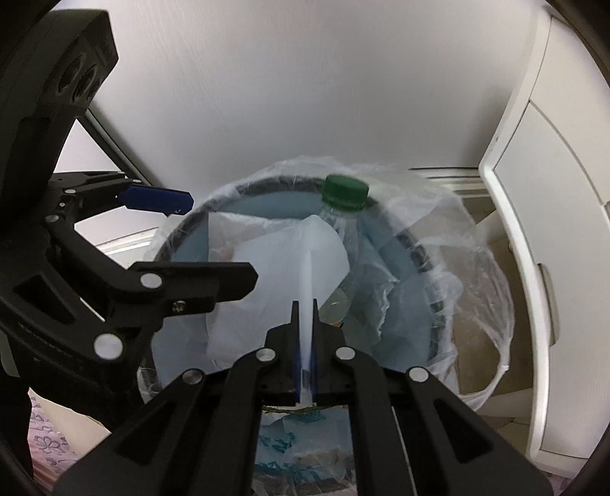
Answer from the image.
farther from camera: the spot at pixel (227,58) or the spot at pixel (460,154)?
the spot at pixel (460,154)
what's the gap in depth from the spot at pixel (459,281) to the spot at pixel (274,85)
roughly 11.5 cm
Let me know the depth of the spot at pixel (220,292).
roughly 9.5 cm
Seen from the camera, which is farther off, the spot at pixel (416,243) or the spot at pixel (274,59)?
the spot at pixel (274,59)
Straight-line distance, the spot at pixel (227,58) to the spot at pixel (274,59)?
roughly 5.9 cm
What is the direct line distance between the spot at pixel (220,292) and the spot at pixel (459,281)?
roughly 15.4 cm
